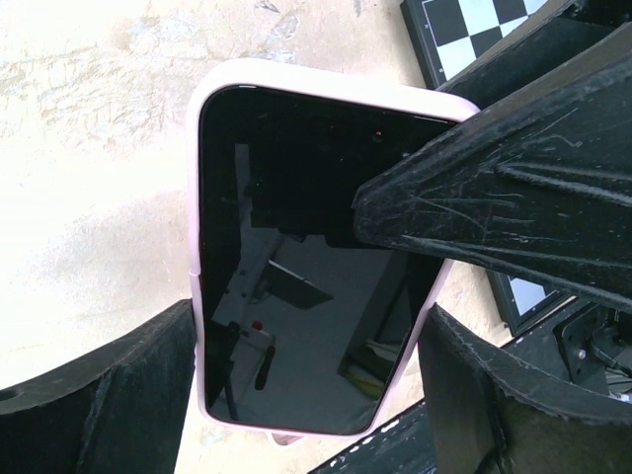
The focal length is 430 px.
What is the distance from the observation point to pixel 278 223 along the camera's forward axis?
4.39 inches

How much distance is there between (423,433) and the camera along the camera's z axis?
0.38 m

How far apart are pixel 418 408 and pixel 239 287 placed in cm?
30.6

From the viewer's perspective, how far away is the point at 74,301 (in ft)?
0.90

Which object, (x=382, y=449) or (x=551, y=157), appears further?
(x=382, y=449)

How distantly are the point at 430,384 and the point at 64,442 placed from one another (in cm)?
9.3

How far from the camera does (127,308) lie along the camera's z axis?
0.937ft

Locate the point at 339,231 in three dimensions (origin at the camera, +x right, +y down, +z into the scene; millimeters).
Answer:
(6, -1, 113)

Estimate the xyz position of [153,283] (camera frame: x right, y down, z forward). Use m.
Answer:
(-0.110, 0.032, 0.290)

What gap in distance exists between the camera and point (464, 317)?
0.39 meters

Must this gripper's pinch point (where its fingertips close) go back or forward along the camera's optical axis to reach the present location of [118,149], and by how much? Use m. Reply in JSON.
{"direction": "forward", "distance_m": 0.130}

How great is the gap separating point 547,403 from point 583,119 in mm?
55

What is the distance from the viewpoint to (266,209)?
0.358ft

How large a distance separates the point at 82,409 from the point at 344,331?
7.7cm

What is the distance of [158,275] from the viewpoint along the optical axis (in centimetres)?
29.1

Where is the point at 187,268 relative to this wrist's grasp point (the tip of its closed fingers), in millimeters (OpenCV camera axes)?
(-87, -4, 149)

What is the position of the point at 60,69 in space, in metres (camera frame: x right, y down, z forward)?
(-0.157, -0.103, 0.264)

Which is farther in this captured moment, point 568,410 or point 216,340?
point 216,340

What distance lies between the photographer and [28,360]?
10.51 inches

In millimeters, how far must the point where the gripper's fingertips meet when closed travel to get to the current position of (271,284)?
29

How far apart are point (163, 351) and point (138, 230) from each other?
19.4cm

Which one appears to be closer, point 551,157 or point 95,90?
point 551,157

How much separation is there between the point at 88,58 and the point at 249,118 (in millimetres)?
232

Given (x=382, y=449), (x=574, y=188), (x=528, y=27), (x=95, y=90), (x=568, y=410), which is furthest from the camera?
(x=382, y=449)

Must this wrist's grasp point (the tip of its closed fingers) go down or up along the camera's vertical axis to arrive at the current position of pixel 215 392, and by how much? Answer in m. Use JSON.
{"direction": "down", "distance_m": 0.030}

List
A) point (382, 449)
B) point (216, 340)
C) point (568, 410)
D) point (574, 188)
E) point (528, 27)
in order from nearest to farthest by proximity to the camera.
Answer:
point (568, 410)
point (574, 188)
point (528, 27)
point (216, 340)
point (382, 449)

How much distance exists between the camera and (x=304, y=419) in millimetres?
160
